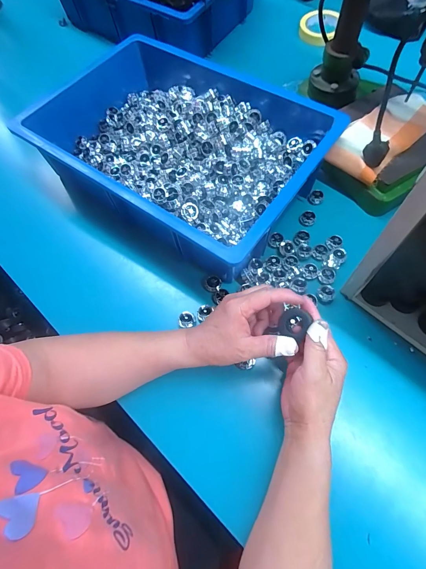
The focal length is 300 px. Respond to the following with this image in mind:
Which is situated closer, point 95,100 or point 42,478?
point 42,478

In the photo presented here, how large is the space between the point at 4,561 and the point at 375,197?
0.581 metres

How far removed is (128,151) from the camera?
56.5 centimetres

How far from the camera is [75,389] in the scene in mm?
356

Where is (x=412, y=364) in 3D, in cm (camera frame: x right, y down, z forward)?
(26.6, 10.7, 40.3)

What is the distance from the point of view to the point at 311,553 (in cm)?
26.8

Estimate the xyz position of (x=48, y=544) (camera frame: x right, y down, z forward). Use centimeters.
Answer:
(-11.7, 18.5, 21.5)

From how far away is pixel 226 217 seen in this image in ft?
1.572

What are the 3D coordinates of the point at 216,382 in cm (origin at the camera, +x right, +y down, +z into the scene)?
(0.5, 13.4, 41.6)

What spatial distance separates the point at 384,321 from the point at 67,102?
0.821m

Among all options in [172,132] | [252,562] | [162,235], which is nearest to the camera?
[252,562]

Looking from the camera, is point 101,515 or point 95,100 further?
point 95,100

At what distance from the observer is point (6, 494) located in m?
0.218

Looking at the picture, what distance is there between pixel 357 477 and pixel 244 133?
511mm

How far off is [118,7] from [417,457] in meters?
1.007

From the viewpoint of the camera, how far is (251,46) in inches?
31.18

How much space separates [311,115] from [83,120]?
57.5 centimetres

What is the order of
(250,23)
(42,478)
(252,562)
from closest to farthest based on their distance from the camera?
(42,478)
(252,562)
(250,23)

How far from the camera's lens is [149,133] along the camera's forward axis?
0.548m

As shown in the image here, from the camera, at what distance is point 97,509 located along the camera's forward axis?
0.862 feet

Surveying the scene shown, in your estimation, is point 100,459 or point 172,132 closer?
point 100,459

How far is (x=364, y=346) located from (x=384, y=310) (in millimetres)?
59

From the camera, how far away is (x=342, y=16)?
0.475m
